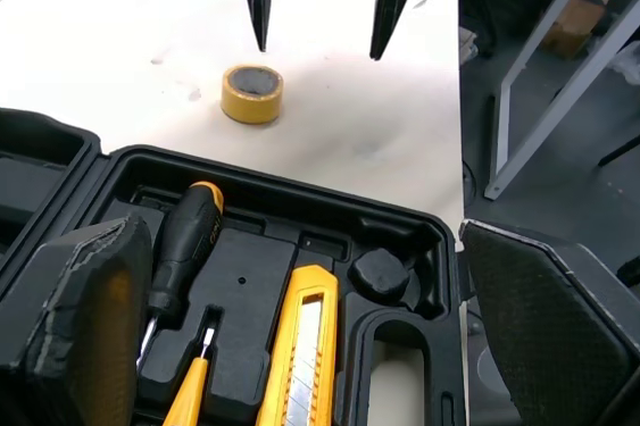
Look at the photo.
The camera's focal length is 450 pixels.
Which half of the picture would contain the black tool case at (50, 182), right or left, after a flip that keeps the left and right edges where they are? Left
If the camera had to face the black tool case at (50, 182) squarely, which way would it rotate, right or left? Left
